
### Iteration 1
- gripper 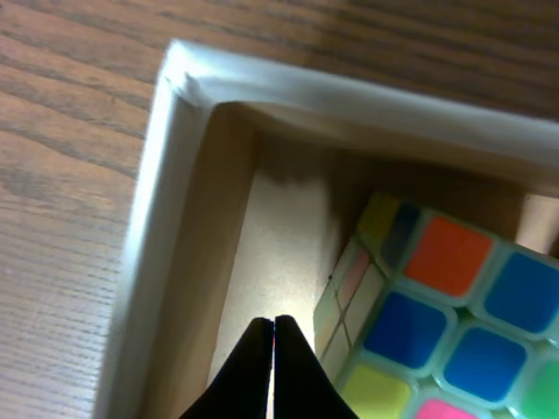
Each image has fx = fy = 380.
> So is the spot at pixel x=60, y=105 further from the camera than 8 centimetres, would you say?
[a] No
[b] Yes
[b] Yes
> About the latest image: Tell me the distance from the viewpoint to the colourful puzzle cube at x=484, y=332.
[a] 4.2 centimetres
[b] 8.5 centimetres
[b] 8.5 centimetres

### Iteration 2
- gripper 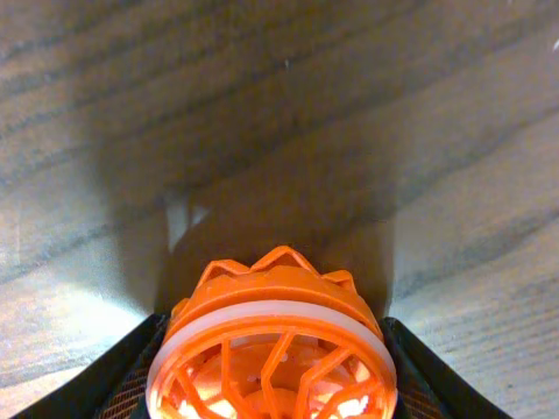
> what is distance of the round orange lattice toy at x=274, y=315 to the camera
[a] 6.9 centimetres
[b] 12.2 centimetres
[a] 6.9 centimetres
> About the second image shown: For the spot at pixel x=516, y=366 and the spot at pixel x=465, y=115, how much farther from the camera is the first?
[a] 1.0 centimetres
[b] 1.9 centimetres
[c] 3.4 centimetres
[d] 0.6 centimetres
[c] 3.4 centimetres
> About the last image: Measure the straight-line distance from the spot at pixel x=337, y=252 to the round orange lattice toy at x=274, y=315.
2.5 centimetres
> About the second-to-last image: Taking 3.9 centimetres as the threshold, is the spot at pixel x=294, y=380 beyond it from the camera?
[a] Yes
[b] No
[a] Yes
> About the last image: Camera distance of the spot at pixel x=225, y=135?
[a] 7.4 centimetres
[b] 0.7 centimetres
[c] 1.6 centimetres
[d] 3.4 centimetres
[a] 7.4 centimetres
